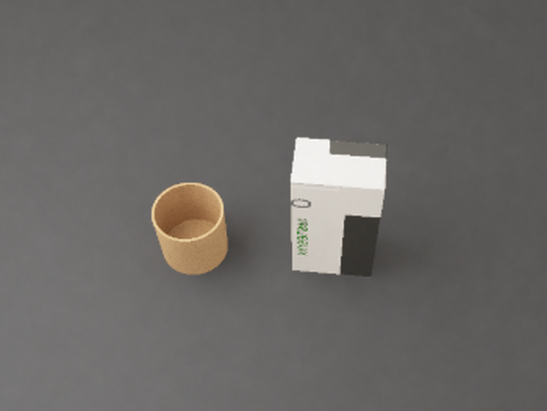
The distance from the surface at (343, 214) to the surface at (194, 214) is 5.1 inches.
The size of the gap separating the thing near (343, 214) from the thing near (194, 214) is 1.9 inches.
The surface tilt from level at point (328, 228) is 90 deg.
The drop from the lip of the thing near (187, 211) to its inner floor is 1.6 inches.
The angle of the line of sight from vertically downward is 36 deg.
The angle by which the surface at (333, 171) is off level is 0 deg.
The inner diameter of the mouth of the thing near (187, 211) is 1.8 inches.
